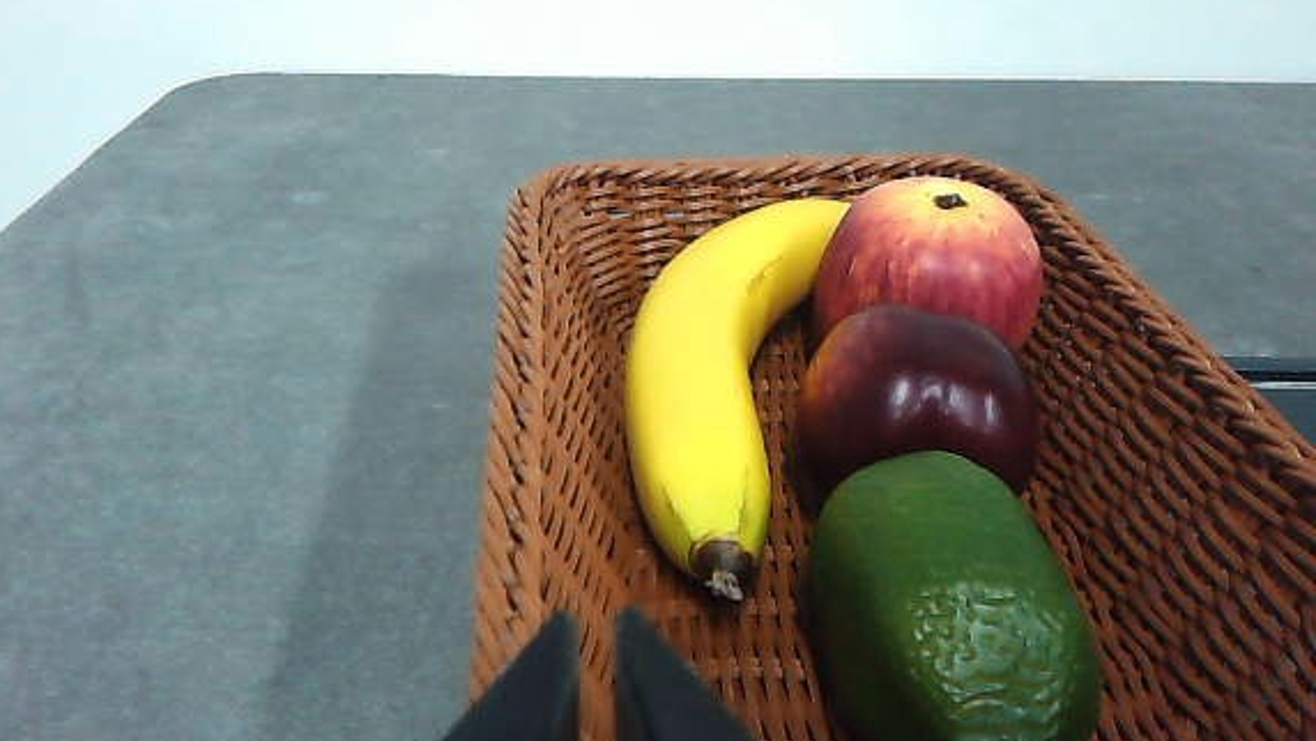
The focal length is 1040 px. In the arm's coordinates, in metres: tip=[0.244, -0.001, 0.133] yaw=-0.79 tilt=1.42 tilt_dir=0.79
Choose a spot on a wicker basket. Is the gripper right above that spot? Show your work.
Wicker basket: at (537, 436)
Where the gripper would land: below the image
Gap right in the image ≈ -0.017 m
Gap up in the image ≈ 0.122 m
Image right, in the arm's axes = (cos(yaw), sin(yaw)) = (cos(-0.79), sin(-0.79)) = (0.704, -0.710)
Image up, in the arm's axes = (-sin(yaw), cos(yaw)) = (0.710, 0.704)
Move = gap right × image right + gap up × image up = -0.017 × (0.704, -0.710) + 0.122 × (0.710, 0.704) = (0.075, 0.098) m
New position = tip + move = (0.244, -0.001) + (0.075, 0.098) = (0.319, 0.097) m
Length of the move = √(0.075² + 0.098²) = 0.123 m
Lined up (within 0.02 m)? 0.123 ≥ 0.02, so no
